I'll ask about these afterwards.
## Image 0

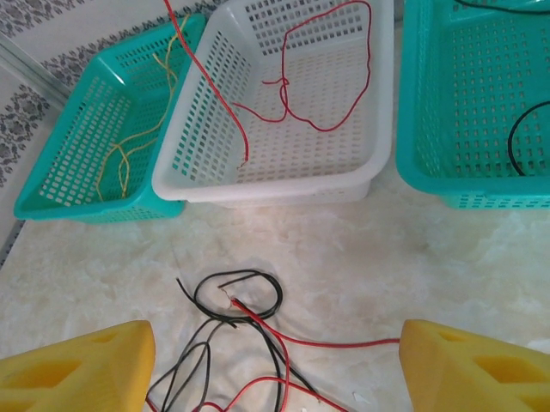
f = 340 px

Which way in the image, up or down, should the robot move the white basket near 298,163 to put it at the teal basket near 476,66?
Up

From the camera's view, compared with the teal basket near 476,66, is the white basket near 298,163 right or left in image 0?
Left

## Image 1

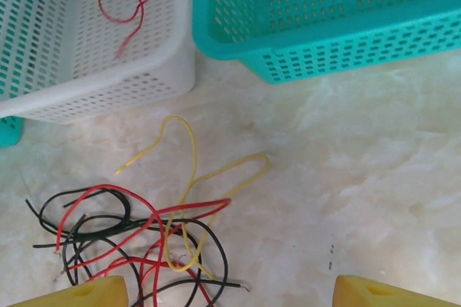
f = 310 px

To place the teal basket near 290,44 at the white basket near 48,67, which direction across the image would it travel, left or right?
Left

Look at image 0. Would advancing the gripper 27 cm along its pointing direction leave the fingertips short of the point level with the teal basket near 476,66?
Yes

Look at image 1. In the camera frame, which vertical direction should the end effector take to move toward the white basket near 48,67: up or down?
Up

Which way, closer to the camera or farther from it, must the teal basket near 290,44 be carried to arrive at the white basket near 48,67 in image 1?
Farther

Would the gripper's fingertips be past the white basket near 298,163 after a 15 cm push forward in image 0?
No

